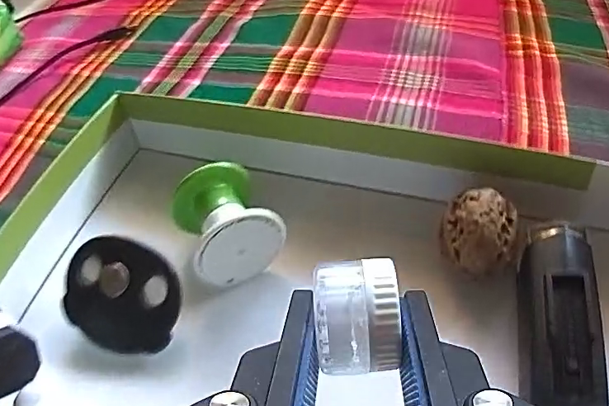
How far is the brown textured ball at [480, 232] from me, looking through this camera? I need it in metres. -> about 0.158 m
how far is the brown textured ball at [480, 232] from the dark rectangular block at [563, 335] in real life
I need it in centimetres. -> about 4.2 cm
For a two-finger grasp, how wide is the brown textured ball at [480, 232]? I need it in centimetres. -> about 2.9 cm
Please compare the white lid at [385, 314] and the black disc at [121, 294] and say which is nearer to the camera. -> the white lid
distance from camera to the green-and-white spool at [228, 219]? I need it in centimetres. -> about 15.7 cm
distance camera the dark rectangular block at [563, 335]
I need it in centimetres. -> about 13.7 cm
